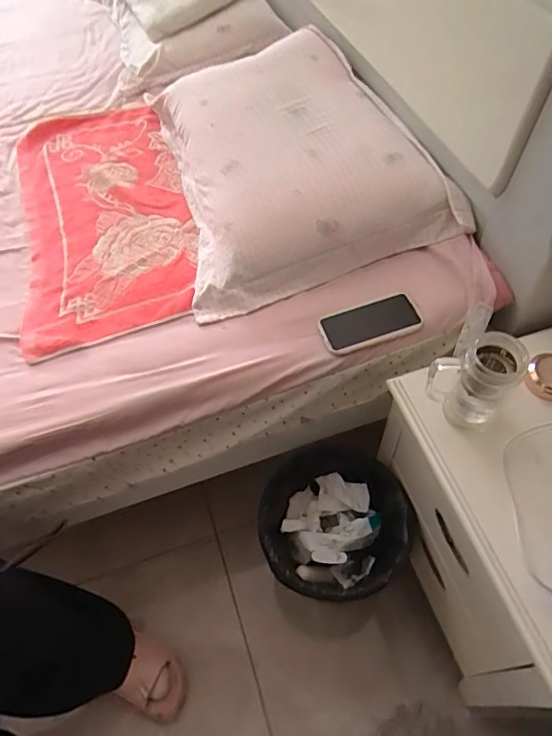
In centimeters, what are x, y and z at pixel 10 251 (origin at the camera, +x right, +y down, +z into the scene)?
(-51.7, -22.7, 100.9)

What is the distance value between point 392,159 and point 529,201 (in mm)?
247

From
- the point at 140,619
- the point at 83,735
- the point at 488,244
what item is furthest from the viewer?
the point at 140,619

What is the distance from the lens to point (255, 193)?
0.894 metres

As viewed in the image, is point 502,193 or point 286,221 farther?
point 286,221

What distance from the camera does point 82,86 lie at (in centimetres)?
134.9

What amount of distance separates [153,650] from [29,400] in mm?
542

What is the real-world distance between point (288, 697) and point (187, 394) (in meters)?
0.666

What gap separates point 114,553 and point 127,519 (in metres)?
0.079

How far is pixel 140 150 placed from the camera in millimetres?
1181

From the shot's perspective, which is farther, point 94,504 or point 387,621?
point 387,621

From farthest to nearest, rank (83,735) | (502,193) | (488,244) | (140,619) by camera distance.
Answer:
1. (140,619)
2. (83,735)
3. (488,244)
4. (502,193)

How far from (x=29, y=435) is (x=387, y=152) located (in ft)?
2.467

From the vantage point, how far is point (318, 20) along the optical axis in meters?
1.177

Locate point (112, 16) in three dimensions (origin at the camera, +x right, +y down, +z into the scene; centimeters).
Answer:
(-49.6, -107.1, 157.3)

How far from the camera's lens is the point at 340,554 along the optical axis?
35.45 inches

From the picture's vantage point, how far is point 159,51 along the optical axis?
1.351 m

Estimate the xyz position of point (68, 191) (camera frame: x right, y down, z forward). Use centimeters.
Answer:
(-43.4, -37.1, 108.3)

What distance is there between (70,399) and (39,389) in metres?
0.060

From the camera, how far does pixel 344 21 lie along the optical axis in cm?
151.9

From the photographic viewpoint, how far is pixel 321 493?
99.8 centimetres

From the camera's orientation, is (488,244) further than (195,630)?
No

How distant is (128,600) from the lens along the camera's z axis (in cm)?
110.3
